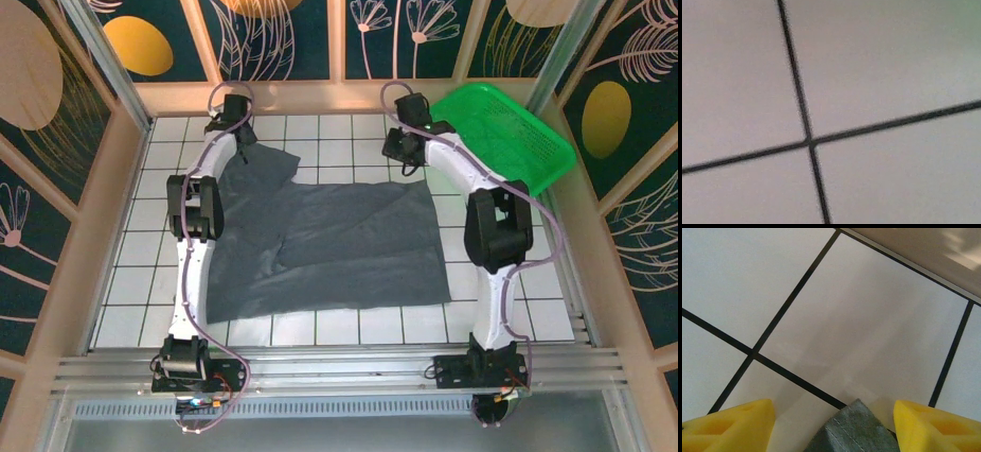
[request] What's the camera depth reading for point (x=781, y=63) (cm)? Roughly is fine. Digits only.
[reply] 21
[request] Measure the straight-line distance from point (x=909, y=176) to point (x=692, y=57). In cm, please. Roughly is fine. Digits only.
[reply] 13
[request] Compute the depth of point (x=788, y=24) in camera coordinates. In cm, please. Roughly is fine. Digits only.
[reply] 21
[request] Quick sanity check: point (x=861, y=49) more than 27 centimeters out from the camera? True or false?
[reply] False.
